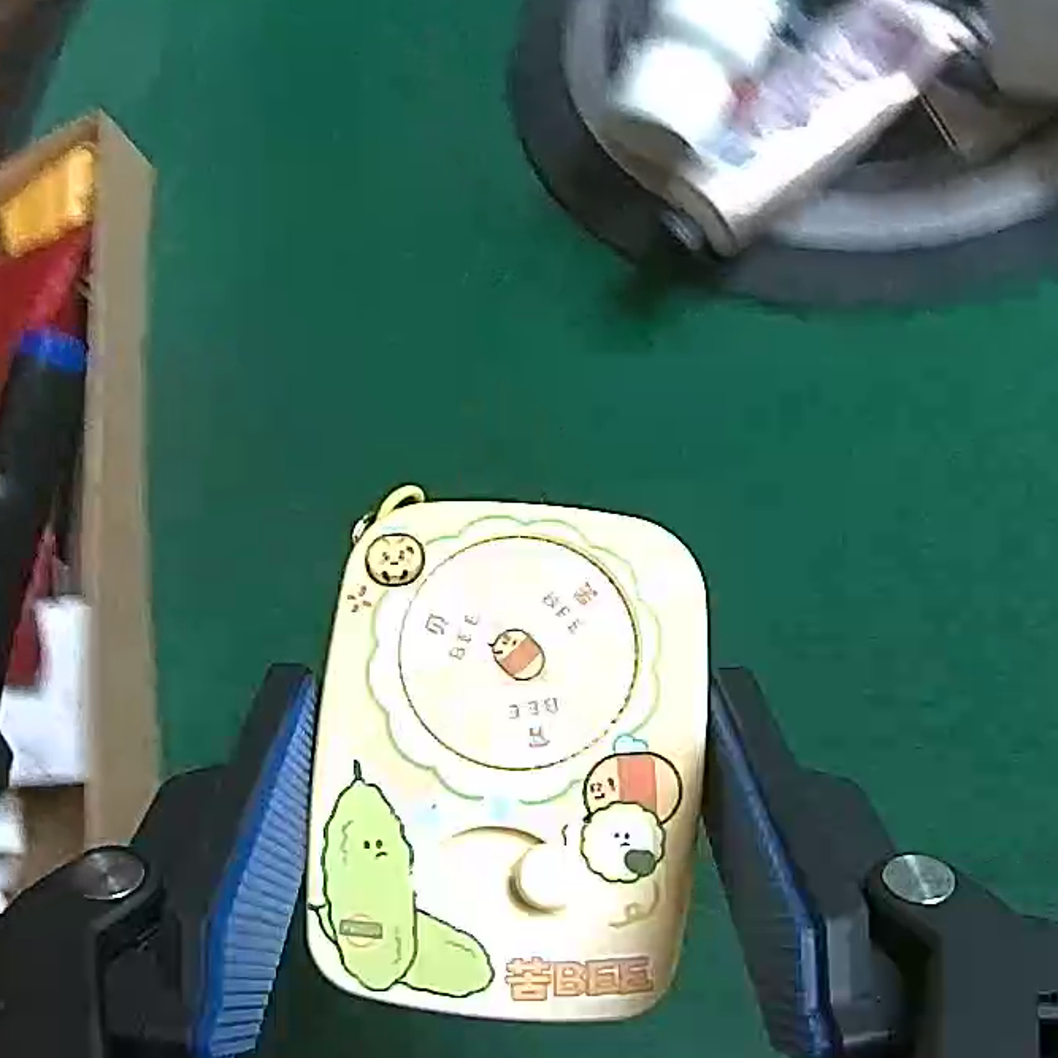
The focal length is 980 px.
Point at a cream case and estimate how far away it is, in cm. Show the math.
Position in the image: (511, 732)
Edges: (316, 739), (700, 776)
Size in the image = √((700 − 316)² + (776 − 739)²) = 386 px
Real size ≈ 4.3 cm
Depth = focal length × real size / size in the image = 980 × 4.3 / 386 = 10.9 cm
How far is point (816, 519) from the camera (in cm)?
21.0
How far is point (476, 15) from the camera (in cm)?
33.0
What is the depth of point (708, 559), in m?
0.217
